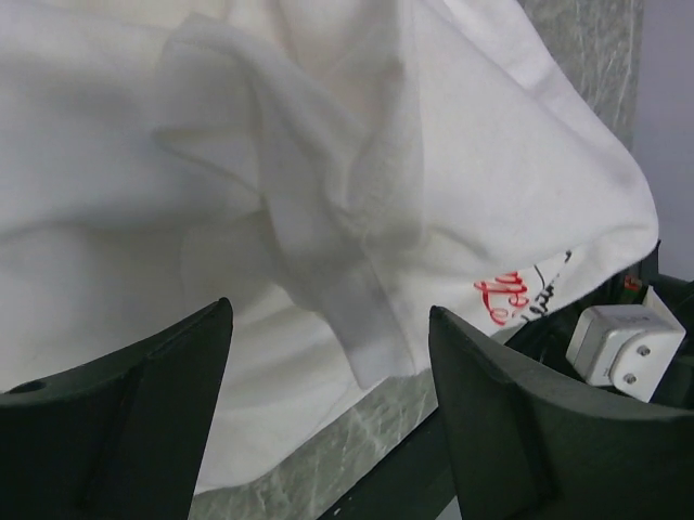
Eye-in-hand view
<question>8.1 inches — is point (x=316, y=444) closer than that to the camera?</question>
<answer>No</answer>
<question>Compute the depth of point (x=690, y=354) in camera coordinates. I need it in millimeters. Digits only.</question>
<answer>282</answer>
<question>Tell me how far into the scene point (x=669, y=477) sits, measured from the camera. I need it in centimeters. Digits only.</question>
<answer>4.4</answer>
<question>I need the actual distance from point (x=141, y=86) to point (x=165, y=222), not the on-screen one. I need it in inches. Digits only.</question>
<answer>2.2</answer>
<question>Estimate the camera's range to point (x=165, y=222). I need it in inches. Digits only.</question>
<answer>7.4</answer>
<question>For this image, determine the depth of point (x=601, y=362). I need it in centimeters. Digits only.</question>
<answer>23.6</answer>
